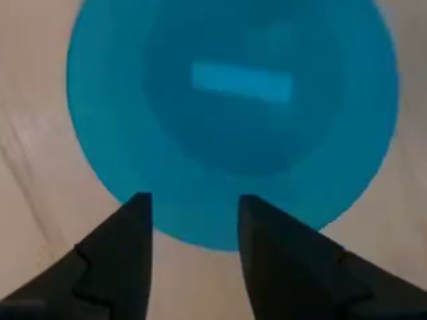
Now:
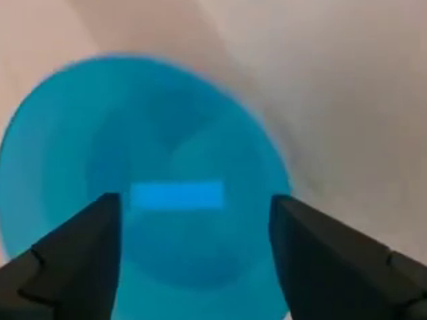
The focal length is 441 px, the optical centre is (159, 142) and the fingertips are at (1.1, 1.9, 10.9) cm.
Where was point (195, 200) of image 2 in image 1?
[259, 90]
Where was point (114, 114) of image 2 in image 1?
out of view
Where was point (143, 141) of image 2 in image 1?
[231, 13]
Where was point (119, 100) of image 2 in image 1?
out of view
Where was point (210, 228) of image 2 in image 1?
[266, 121]
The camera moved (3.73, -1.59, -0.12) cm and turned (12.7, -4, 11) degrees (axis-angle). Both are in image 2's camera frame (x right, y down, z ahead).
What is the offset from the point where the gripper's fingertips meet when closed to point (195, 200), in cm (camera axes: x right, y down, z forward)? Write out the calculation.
Match in image 1: (259, 90)
Lens distortion: small
Without the rotation = (259, 90) rotated by (-12.7, 4, -11) degrees = (289, 166)
Disparity in x = 289 - 195 = 94 px
Pixels from centre = 289 - 159 = 130 px
Depth = (focal length × move right - pixels from centre × move ahead) / disparity = (441 × 3.73 - 130 × (-0.12)) / 94 = (1644.93 - (-15.6)) / 94 = 1660.53 / 94 = 17.7 cm
Right of the camera = (x - centre x) × depth / focal length = (195 - 159) × 17.7 / 441 = 1.4 cm
Down from the camera = (y - centre y) × depth / focal length = (200 - 142) × 17.7 / 441 = 2.3 cm
From the fingertips = (right, down, depth) - fingertips = (1.4, 2.3, 17.7) - (1.1, 1.9, 10.9) = (0.3, 0.4, 6.8) cm
Between the fingers? no
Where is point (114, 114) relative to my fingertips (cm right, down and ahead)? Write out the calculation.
Match in image 1: out of view, so can't triangulate
Estimated depth ≈ 17.7 cm
Right of the camera = (x - centre x) × depth / focal length = (114 - 159) × 17.7 / 441 = -1.8 cm
Down from the camera = (y - centre y) × depth / focal length = (114 - 142) × 17.7 / 441 = -1.1 cm
From the fingertips = (right, down, depth) - fingertips = (-1.8, -1.1, 17.7) - (1.1, 1.9, 10.9) = (-2.9, -3.0, 6.8) cm
Between the fingers? no
